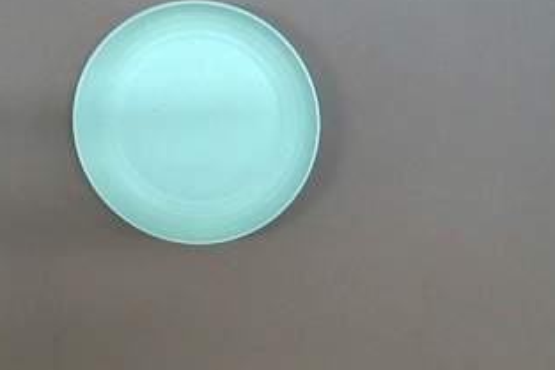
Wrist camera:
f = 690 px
Exceeds 400 mm in width: the round pale green shallow plate? Return a boolean.

False

What's the camera depth reading for the round pale green shallow plate?

Its depth is about 636 mm.

